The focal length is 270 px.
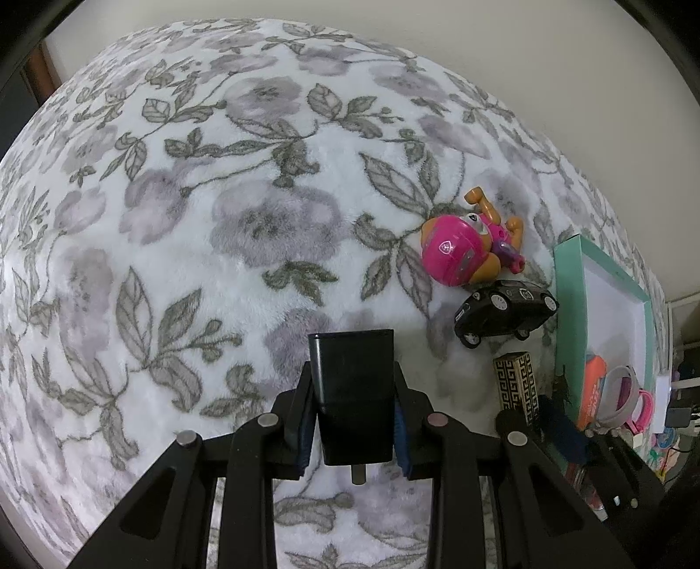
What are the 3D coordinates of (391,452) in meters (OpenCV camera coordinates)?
(0.017, 0.066, 0.090)

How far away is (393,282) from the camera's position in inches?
5.57

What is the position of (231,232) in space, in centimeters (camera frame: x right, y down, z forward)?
(-6.3, -2.8, 13.1)

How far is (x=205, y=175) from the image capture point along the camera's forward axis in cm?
13.7

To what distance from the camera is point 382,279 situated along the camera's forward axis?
0.14 metres

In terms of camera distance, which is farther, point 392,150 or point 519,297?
point 392,150

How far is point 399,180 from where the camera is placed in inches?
6.36

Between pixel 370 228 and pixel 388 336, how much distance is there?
7.5 cm

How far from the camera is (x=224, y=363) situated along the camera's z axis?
11.4cm

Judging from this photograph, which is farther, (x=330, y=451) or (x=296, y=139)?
(x=296, y=139)

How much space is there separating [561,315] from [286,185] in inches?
8.35

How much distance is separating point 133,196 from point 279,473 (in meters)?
0.17

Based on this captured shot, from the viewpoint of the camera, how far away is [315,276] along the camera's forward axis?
0.440 feet

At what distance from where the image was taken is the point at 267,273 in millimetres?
129

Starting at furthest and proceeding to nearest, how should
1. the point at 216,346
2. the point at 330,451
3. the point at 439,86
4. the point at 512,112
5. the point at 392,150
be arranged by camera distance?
the point at 512,112 → the point at 439,86 → the point at 392,150 → the point at 216,346 → the point at 330,451

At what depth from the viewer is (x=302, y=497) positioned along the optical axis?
0.10m

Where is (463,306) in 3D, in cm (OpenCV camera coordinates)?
(5.7, 1.0, 12.6)

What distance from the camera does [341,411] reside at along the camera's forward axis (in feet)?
0.28

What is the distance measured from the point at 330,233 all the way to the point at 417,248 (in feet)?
0.16

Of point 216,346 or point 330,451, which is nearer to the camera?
point 330,451

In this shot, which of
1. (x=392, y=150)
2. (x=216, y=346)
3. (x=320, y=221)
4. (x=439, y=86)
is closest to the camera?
(x=216, y=346)

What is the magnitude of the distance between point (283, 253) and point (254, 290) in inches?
0.93

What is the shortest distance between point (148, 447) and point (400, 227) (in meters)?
0.19
